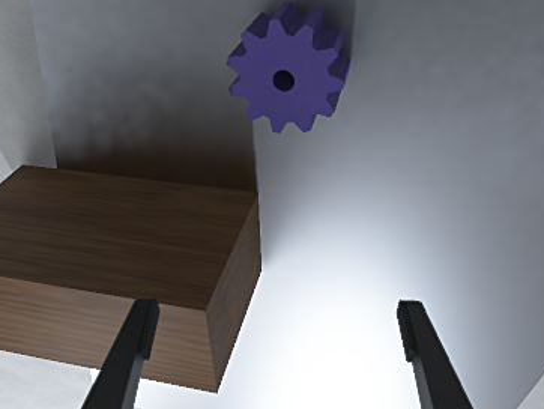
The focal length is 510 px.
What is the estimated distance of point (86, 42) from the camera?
8.70 inches

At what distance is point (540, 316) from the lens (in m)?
0.251

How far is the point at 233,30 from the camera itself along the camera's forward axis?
203mm

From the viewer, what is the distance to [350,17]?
0.620 ft

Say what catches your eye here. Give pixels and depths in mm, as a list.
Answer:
- gear (295, 57): 179 mm
- block (90, 263): 209 mm

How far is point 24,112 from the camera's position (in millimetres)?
252

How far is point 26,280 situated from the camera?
202mm

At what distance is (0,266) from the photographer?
208 millimetres
